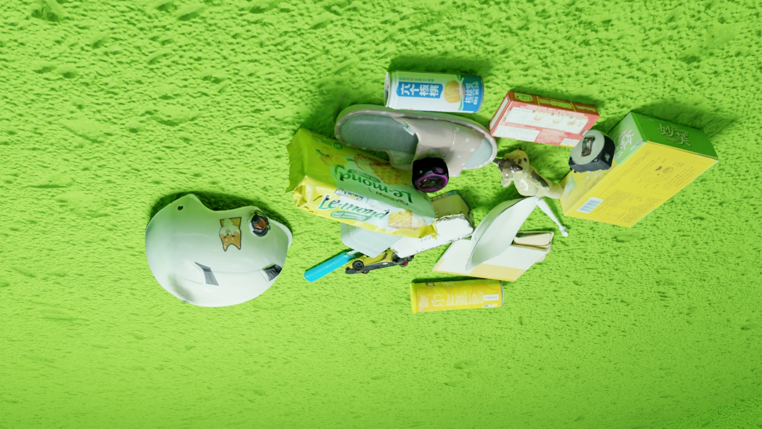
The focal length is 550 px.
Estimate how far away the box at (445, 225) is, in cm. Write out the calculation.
Edges: (390, 247), (472, 216)
Real size parallel to the image plane ≈ 16.8 cm
Size in pixels = √((472 - 390)² + (247 - 216)²) = 88 px
Distance = focal length × real size / size in pixels = 550 × 16.8 / 88 = 105.0 cm
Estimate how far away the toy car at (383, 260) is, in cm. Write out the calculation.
Edges: (345, 268), (413, 255)
Real size parallel to the image plane ≈ 14.6 cm
Size in pixels = √((413 - 345)² + (268 - 255)²) = 69 px
Distance = focal length × real size / size in pixels = 550 × 14.6 / 69 = 116.4 cm
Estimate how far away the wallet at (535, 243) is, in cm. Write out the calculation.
Edges: (512, 243), (551, 243)
Real size parallel to the image plane ≈ 8.5 cm
Size in pixels = 551 - 512 = 39 px
Distance = focal length × real size / size in pixels = 550 × 8.5 / 39 = 119.9 cm
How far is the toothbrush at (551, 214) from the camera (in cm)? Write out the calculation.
Edges: (537, 198), (568, 235)
Real size parallel to the image plane ≈ 9.5 cm
Size in pixels = √((568 - 537)² + (235 - 198)²) = 48 px
Distance = focal length × real size / size in pixels = 550 × 9.5 / 48 = 108.9 cm
